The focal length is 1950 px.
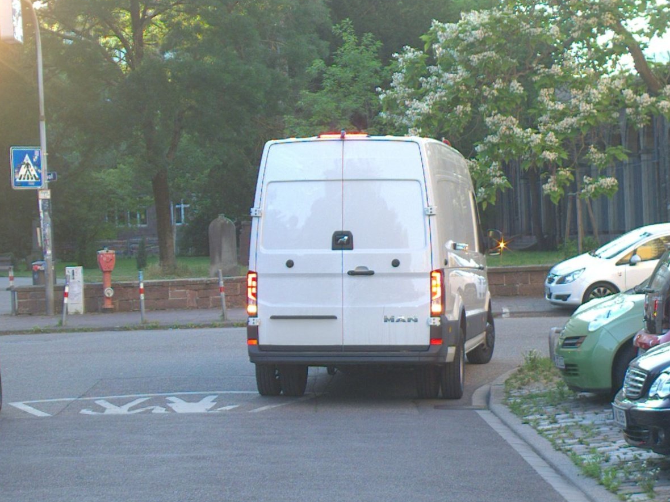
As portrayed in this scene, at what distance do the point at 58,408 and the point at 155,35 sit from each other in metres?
40.7

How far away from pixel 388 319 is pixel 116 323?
62.6ft

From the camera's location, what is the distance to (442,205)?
1815 cm

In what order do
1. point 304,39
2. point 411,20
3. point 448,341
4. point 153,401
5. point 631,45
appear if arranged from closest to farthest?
point 448,341 < point 153,401 < point 631,45 < point 304,39 < point 411,20

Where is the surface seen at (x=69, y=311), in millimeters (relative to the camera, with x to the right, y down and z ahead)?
(-5290, 1203, 38775)

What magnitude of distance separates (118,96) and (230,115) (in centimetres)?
387

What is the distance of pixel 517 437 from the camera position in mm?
16169

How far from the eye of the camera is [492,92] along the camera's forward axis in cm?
3821

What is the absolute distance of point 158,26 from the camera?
58822mm

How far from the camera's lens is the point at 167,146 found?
59197 millimetres

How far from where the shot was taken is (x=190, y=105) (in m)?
53.3

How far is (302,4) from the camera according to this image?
5660 centimetres

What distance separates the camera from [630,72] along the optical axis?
130 ft

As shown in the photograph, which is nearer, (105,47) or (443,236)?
(443,236)

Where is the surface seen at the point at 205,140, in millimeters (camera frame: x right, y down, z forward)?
(-4306, -3644, 64843)

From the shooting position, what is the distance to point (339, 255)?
1821 centimetres

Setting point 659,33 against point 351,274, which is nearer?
point 351,274

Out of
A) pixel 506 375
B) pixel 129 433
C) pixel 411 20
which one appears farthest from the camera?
pixel 411 20

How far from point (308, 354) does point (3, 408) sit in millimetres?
2933

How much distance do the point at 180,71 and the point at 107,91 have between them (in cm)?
974

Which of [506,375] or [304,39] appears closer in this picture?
[506,375]

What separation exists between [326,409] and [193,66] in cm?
3558

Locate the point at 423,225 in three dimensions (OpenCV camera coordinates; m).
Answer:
(0.82, -0.24, 18.14)
